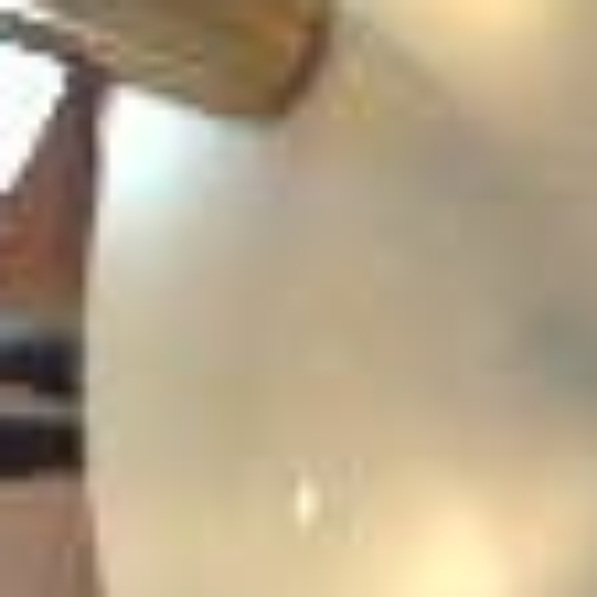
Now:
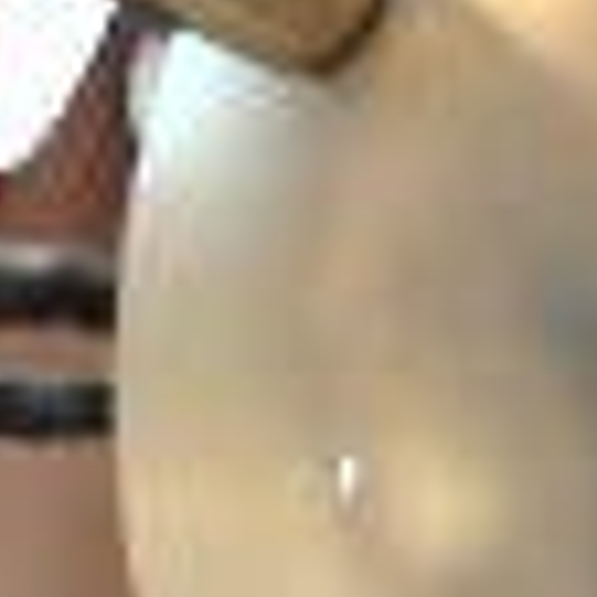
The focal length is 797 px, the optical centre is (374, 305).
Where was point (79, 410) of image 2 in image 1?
[55, 450]
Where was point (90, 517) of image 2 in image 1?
[71, 556]
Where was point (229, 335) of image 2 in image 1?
[192, 376]
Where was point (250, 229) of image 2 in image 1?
[207, 271]
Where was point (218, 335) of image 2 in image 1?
[182, 377]
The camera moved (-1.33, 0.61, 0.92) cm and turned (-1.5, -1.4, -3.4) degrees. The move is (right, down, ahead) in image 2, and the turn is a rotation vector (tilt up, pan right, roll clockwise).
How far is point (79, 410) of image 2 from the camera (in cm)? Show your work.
Match in image 1: (55, 450)
Lens distortion: too large to triangulate
Depth ≈ 140.8 cm
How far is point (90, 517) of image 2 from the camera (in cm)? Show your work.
Match in image 1: (71, 556)
Lens distortion: too large to triangulate
Depth ≈ 209.9 cm
